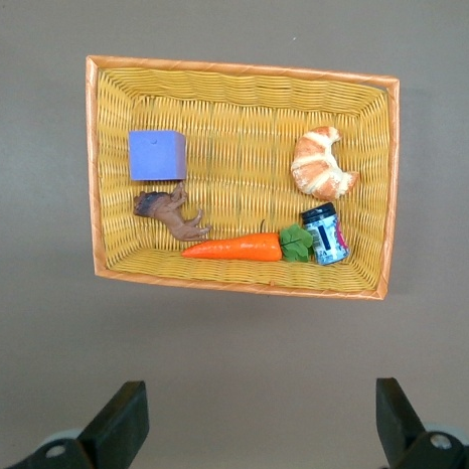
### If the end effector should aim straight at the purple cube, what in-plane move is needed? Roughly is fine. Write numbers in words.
Left by fifteen centimetres; up by thirteen centimetres.

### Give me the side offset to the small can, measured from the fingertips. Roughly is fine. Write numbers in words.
Right by six centimetres.

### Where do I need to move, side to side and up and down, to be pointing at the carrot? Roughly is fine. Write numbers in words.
Left by six centimetres; up by one centimetre.

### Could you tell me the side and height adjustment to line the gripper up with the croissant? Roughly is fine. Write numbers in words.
Right by six centimetres; up by twelve centimetres.

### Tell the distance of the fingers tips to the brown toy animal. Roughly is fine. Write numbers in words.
Forty-two centimetres.

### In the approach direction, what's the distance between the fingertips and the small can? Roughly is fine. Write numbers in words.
Thirty-seven centimetres.

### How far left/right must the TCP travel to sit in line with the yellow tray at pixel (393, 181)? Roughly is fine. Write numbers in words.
Right by fifteen centimetres.

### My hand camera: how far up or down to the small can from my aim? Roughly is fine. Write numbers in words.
Up by three centimetres.

